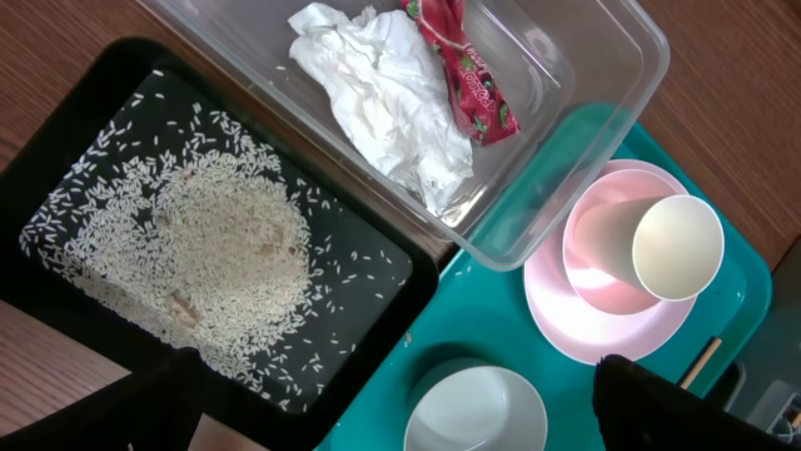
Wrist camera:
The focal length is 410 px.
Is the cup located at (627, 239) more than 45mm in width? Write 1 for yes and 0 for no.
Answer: 1
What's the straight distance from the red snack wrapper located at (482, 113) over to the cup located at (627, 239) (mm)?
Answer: Best guess: 134mm.
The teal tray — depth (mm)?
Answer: About 360mm.
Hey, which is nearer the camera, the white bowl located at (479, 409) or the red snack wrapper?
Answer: Looks like the red snack wrapper.
